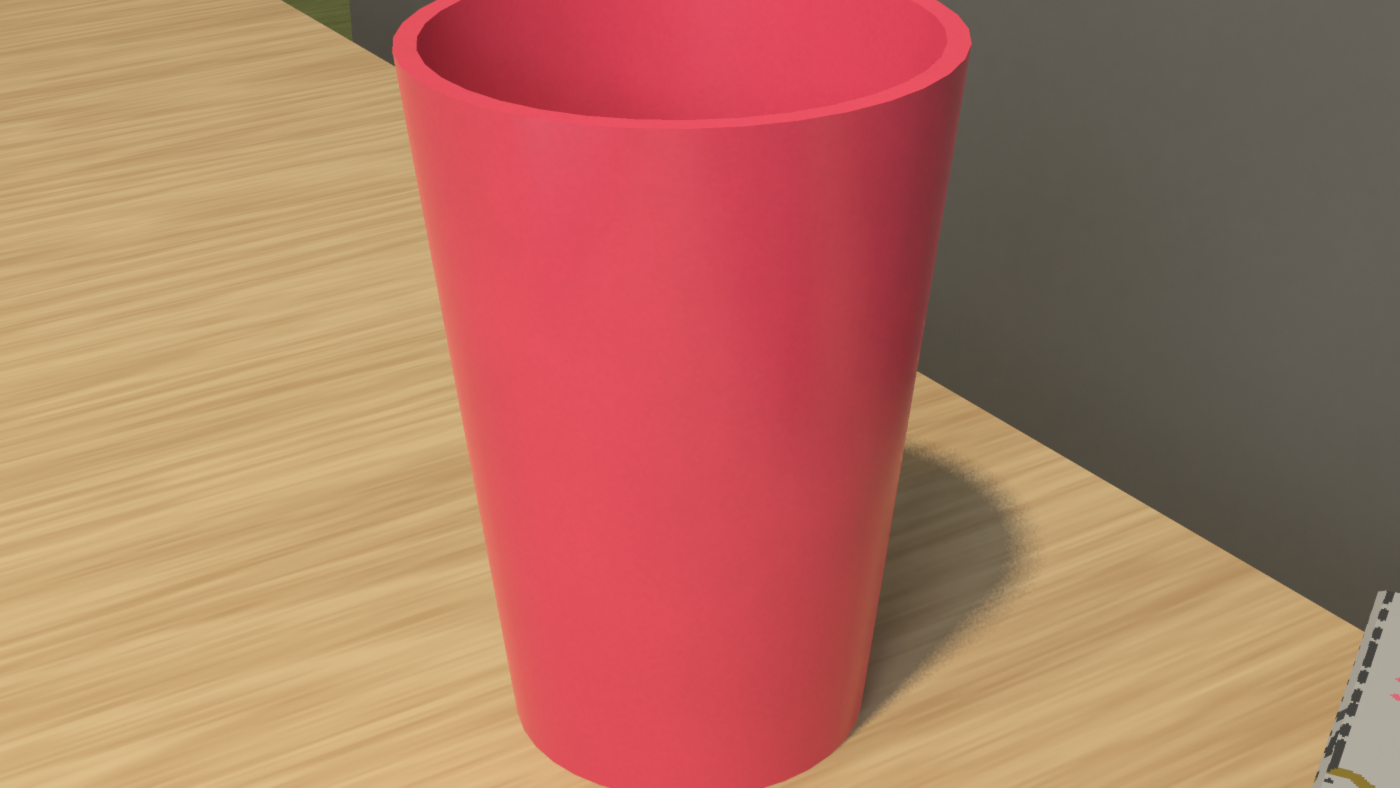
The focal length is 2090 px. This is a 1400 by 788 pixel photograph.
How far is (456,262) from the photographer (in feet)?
0.86

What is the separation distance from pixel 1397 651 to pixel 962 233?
1.679 ft

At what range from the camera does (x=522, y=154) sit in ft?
0.80

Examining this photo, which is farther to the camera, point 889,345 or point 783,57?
point 783,57

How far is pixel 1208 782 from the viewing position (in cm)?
29.4

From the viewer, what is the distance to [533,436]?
10.47 inches

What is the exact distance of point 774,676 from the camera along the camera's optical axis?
28.3 centimetres

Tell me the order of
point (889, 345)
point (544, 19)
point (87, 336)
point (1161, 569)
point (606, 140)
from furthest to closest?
point (87, 336) → point (1161, 569) → point (544, 19) → point (889, 345) → point (606, 140)

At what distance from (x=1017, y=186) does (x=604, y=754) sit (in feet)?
1.35

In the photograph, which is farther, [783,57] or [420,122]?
[783,57]

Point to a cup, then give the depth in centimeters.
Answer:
[684, 350], 25.2 centimeters

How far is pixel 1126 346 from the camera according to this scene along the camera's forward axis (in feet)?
2.11

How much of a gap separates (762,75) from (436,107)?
6.7 centimetres

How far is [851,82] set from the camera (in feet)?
0.97

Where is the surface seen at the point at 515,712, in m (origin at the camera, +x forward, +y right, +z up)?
(0.310, -0.027, -0.047)

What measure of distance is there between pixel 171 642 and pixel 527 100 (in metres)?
0.10

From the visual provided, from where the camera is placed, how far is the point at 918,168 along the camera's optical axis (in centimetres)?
25.5

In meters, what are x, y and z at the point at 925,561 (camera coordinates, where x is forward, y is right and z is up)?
(0.348, 0.037, -0.028)
